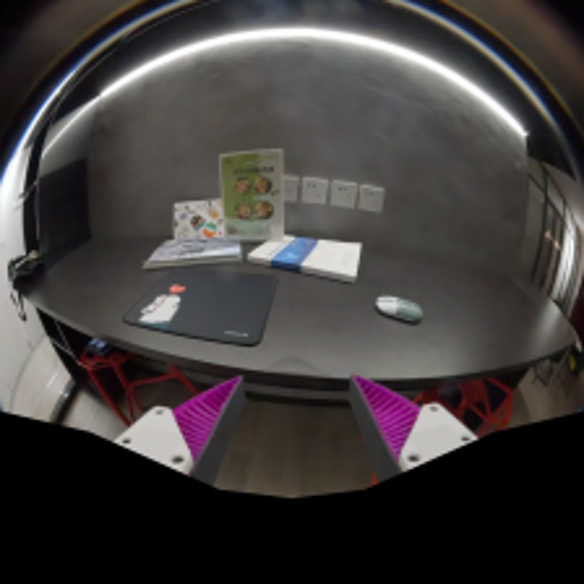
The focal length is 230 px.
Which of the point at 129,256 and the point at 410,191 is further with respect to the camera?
the point at 410,191

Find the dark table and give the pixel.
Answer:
(327, 335)

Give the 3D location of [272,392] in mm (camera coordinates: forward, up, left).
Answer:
(1370, -652, 129)

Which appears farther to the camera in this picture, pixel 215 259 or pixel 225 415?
pixel 215 259

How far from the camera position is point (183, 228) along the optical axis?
0.77 m

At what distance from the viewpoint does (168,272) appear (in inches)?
21.63

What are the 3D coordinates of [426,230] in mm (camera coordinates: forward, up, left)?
(755, 236, -521)

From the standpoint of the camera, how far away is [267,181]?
661 mm

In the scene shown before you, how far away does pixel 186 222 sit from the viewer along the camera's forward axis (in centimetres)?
76.4

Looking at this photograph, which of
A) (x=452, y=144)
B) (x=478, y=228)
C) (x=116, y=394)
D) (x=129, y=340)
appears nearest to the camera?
(x=129, y=340)

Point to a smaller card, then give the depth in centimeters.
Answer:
(196, 220), 76.7 centimeters

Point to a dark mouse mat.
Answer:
[215,306]

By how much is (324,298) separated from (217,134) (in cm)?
69.2

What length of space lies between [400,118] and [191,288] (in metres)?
0.87

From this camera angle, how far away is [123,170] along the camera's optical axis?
2.291ft

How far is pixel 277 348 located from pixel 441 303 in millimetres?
447

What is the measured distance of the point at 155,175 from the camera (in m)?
0.72

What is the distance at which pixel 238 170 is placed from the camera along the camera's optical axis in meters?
0.65

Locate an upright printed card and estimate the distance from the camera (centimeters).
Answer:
(248, 191), 68.3 centimeters

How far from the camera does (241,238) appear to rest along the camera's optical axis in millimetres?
765

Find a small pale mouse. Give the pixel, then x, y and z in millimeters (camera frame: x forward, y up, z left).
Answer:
(397,308), at (434, -36, -216)

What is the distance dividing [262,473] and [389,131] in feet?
5.27
